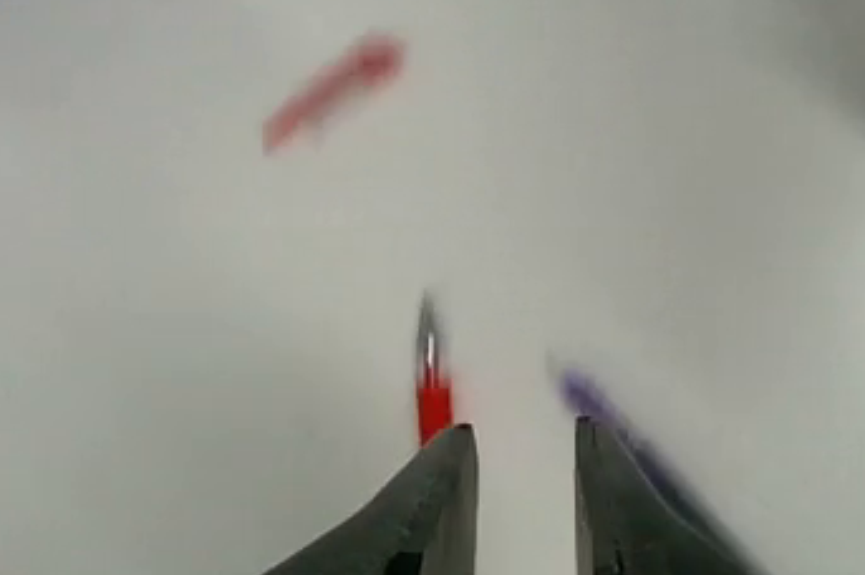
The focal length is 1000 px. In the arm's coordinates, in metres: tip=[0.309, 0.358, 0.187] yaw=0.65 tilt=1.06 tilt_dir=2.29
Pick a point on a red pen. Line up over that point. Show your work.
Red pen: pixel (435, 382)
Spot straight below the gripper: (612, 470)
Gap right in the image ≈ -0.052 m
Gap up in the image ≈ 0.027 m
Image right, in the arm's axes = (cos(yaw), sin(yaw)) = (cos(0.65), sin(0.65)) = (0.796, 0.605)
Image up, in the arm's axes = (-sin(yaw), cos(yaw)) = (-0.605, 0.796)
Move = gap right × image right + gap up × image up = -0.052 × (0.796, 0.605) + 0.027 × (-0.605, 0.796) = (-0.058, -0.010) m
Target = tip + move = (0.309, 0.358) + (-0.058, -0.010) = (0.251, 0.348) m
Length of the move = √((-0.058)² + (-0.010)²) = 0.059 m
Lined up to begin with (within 0.02 m)? 0.059 ≥ 0.02, so no
